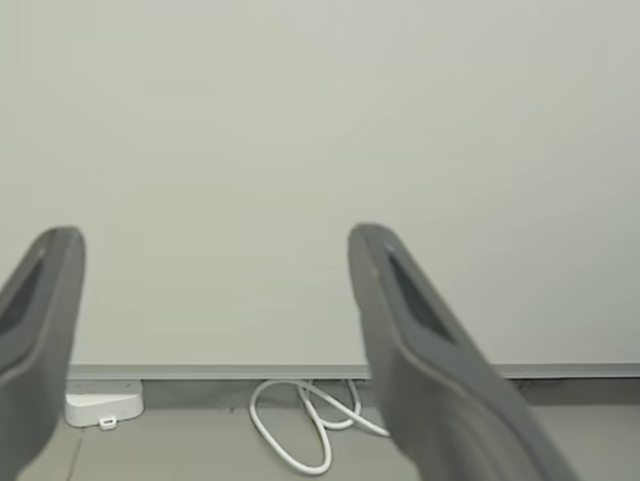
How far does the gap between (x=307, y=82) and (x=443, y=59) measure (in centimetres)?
13.2

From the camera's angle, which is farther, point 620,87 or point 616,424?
point 616,424

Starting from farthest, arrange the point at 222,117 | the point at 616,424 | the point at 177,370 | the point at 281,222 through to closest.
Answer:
1. the point at 616,424
2. the point at 177,370
3. the point at 281,222
4. the point at 222,117

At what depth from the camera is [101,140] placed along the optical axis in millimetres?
668

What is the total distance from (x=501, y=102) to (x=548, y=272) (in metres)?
0.214

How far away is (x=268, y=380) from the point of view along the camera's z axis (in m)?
0.917

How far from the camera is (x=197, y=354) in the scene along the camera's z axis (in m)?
0.803

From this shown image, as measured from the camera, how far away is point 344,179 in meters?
0.725

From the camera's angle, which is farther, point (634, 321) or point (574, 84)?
point (634, 321)

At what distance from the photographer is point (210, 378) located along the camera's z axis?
0.822 meters

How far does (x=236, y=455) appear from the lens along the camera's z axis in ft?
2.625

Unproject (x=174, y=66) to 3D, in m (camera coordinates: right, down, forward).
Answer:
(-0.136, -0.164, 0.646)

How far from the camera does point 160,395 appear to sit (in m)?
0.876

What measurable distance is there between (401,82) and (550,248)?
26.0cm

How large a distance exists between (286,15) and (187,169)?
180 millimetres

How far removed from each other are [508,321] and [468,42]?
0.333 metres

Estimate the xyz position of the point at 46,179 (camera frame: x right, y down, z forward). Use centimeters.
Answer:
(-27.3, -6.1, 67.8)

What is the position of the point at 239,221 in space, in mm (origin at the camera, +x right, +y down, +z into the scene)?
(-83, -20, 730)

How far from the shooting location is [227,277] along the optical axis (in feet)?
2.495

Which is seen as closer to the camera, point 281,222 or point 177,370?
point 281,222

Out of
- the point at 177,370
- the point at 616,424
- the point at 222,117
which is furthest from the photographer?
the point at 616,424

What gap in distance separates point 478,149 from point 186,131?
0.295 m

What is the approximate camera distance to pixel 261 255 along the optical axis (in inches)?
29.69
